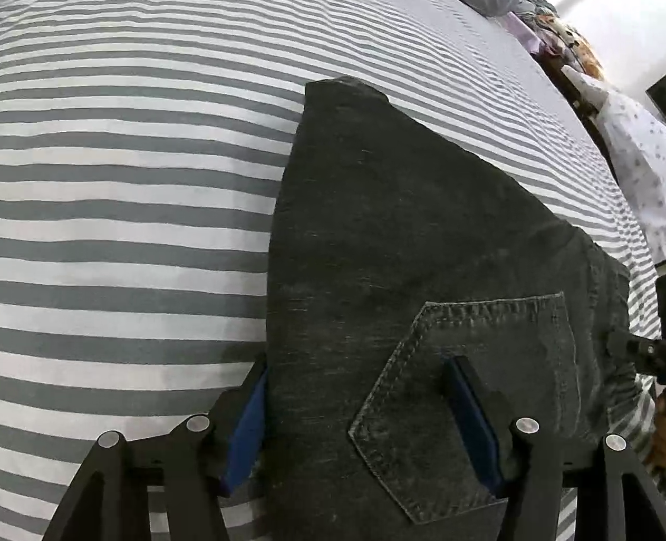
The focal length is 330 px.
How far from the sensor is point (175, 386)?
89mm

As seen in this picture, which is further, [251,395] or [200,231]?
[200,231]

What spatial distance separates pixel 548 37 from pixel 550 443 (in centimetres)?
227.0

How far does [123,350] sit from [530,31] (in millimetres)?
2311

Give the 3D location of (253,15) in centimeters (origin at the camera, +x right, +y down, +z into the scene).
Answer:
(-6.7, -19.7, 19.0)

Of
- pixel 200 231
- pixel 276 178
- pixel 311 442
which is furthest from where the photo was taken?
pixel 276 178

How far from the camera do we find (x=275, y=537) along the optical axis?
0.08 meters

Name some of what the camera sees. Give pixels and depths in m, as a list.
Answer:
- folded dark grey pants (415, 288): 0.123 m
- striped bed sheet (99, 183): 0.104 m

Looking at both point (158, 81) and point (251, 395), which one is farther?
point (158, 81)

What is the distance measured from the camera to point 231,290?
11.2 cm

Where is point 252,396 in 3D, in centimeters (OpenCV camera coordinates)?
(-2.3, 3.5, 8.6)

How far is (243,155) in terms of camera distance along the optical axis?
0.14 metres

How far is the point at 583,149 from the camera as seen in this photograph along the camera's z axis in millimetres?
491

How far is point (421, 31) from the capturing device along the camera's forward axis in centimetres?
32.1

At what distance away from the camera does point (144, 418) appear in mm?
82

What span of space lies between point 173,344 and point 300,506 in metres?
0.07

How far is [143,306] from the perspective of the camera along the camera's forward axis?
0.10m

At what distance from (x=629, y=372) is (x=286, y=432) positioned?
235mm
